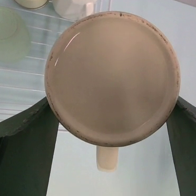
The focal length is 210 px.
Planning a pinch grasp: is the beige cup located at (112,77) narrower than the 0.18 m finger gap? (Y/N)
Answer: Y
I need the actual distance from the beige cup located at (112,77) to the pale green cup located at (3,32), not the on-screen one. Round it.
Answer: about 0.23 m
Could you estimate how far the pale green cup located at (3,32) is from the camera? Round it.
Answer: about 0.28 m
